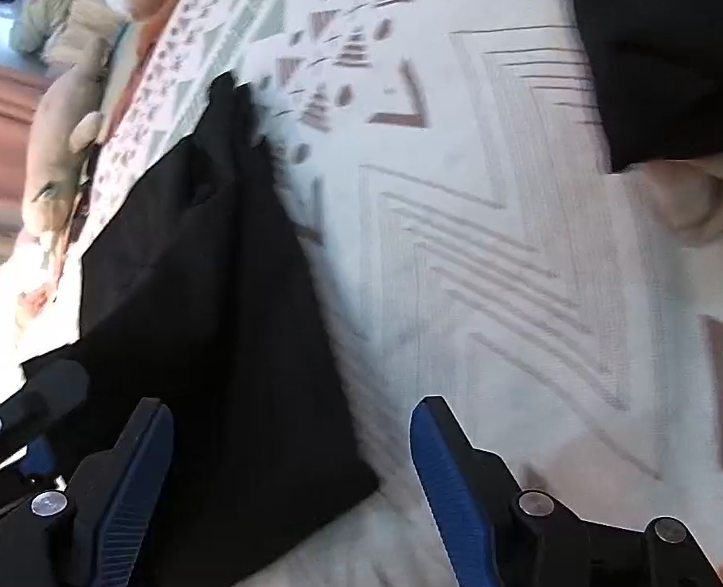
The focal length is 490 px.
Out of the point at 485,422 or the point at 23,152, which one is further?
the point at 23,152

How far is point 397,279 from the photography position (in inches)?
7.77

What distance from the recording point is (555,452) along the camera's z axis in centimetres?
13.9

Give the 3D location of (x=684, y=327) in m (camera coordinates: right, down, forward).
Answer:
(0.091, 0.009, 0.117)

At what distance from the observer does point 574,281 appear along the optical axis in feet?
0.472

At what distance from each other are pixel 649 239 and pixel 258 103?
0.952 ft

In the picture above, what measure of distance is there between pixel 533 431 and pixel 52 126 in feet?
4.794

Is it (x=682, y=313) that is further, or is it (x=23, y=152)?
(x=23, y=152)

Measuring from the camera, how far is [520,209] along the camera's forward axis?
162 millimetres

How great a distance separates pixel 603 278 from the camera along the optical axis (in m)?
0.137

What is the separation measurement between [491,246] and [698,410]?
0.291ft

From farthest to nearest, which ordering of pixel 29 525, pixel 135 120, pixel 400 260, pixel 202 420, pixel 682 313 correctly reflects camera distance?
pixel 135 120 > pixel 202 420 > pixel 400 260 > pixel 682 313 > pixel 29 525

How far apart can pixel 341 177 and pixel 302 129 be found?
0.198 feet

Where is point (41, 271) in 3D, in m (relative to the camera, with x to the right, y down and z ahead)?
(-0.951, -0.065, 1.260)

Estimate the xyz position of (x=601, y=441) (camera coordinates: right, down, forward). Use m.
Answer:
(0.072, 0.043, 0.130)

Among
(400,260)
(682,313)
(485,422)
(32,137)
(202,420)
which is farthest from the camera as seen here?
(32,137)

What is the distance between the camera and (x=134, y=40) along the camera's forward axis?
102.7 centimetres

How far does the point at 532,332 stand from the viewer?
15.1cm

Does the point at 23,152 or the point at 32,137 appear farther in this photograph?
the point at 23,152

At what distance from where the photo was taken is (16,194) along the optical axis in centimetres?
153.1

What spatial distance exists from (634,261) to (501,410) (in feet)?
0.206

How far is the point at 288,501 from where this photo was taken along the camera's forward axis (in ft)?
0.693

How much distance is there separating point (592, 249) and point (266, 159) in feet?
0.715
